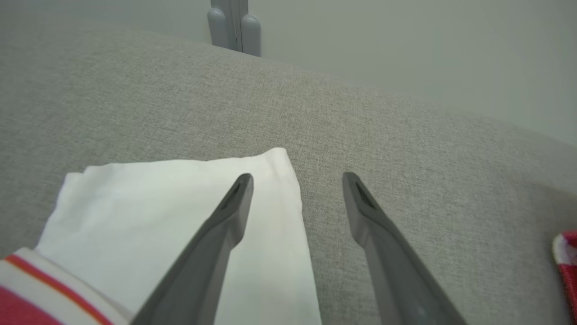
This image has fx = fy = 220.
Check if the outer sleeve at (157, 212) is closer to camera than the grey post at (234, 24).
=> yep
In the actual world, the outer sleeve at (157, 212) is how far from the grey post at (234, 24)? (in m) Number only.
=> 0.478
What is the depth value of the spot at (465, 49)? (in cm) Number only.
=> 40.8
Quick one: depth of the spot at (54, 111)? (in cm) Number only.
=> 14.3
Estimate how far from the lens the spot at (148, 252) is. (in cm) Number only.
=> 11.1
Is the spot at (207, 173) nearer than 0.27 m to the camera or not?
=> yep
